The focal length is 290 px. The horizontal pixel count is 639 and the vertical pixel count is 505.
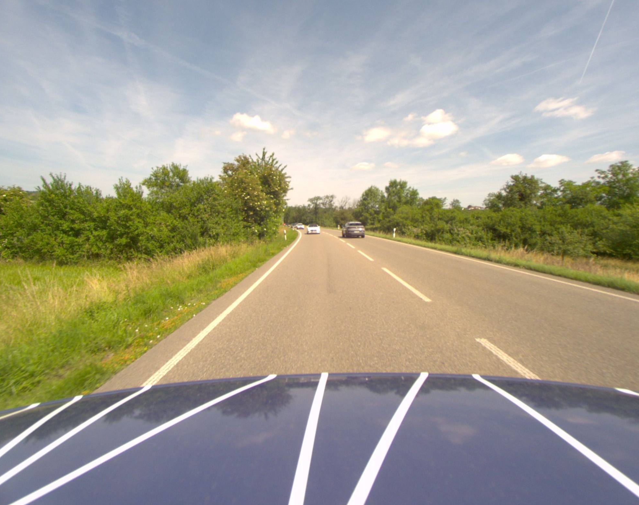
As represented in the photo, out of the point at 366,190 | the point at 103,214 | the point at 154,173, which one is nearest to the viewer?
the point at 103,214

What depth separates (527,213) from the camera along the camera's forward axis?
33.2 metres

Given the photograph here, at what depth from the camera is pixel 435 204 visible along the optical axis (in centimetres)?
3911

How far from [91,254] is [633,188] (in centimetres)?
5584

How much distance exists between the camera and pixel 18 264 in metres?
14.2

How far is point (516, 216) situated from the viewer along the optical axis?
32922 mm

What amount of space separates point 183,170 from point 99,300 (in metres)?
14.5

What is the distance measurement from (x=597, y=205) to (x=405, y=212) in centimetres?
2369

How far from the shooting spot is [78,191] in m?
16.1

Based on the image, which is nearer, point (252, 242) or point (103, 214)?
point (103, 214)

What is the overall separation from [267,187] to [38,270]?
48.7ft

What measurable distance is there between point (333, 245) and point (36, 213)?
53.3ft

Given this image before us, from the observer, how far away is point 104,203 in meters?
16.1

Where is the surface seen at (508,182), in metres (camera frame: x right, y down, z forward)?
(26.79, -9.93, 40.56)

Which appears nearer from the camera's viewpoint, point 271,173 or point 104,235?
point 104,235

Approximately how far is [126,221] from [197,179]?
14.2 feet

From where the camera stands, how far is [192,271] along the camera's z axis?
11469mm

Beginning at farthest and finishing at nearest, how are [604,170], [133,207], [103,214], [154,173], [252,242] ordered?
[604,170]
[252,242]
[154,173]
[133,207]
[103,214]

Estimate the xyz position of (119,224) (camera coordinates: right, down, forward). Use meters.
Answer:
(-11.06, -1.57, 16.41)

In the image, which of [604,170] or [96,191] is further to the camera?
[604,170]

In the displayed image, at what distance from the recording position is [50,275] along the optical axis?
12.5 meters

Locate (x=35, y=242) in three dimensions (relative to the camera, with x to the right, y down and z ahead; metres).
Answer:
(-13.37, -0.49, 14.15)

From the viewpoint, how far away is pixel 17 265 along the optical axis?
44.7 ft
